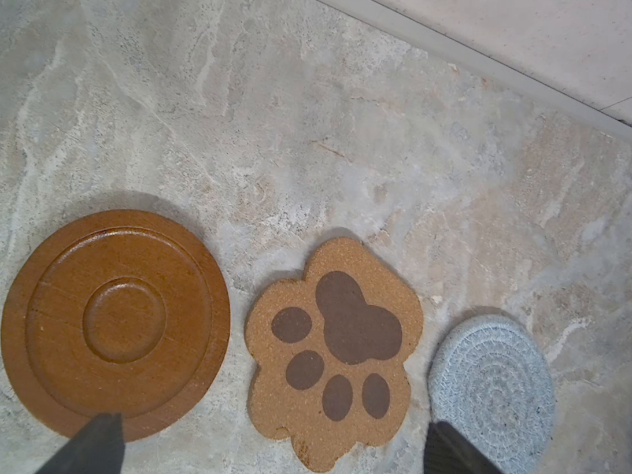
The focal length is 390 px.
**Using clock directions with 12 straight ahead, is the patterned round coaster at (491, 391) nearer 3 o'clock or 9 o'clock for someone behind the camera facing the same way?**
3 o'clock.

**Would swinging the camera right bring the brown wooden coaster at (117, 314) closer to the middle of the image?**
No.

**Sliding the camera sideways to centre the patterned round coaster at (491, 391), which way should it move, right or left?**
Right.

